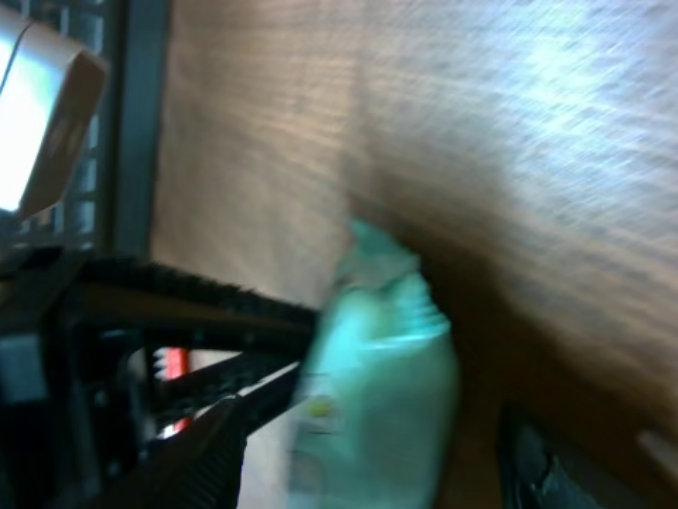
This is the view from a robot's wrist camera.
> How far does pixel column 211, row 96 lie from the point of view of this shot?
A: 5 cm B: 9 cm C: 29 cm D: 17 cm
C
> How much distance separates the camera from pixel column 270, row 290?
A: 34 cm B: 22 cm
B
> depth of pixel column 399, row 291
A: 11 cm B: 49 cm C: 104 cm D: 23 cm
A
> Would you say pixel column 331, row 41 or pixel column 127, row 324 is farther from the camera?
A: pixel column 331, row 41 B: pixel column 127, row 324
A
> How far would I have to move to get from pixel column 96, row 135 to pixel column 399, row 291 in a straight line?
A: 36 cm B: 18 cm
A
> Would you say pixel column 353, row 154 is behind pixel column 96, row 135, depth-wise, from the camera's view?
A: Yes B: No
B
